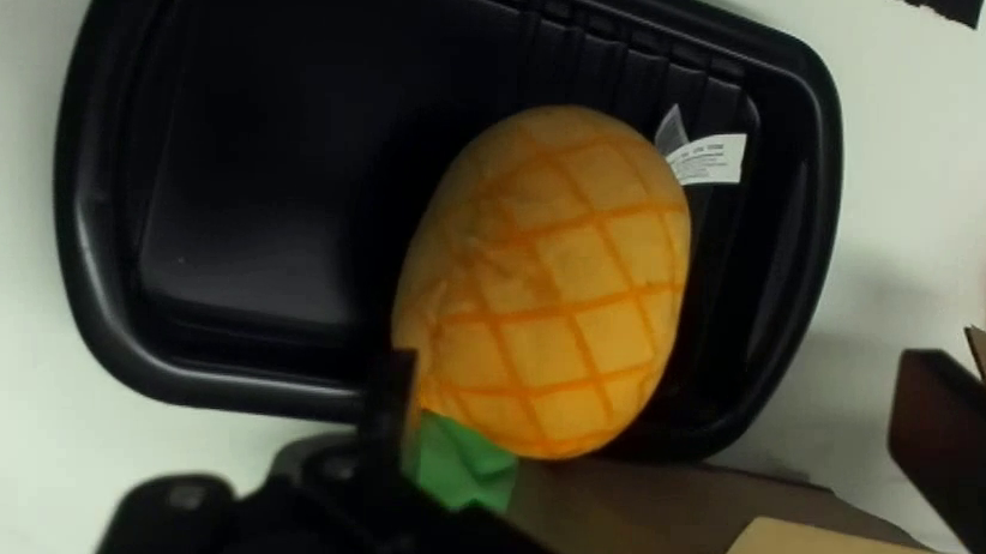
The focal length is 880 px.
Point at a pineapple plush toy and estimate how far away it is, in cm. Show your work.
Position in the image: (545, 264)
Edges: (478, 432), (623, 124)
Size in pixels = sqrt((623 - 478)^2 + (432 - 124)^2) = 340 px
Real size: about 9.2 cm
Distance = focal length * real size / size in pixels = 880 * 9.2 / 340 = 23.8 cm
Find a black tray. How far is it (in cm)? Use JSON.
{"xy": [326, 24], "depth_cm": 26.7}
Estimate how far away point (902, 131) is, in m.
0.358
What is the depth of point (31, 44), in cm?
24.3
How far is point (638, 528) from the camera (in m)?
0.251
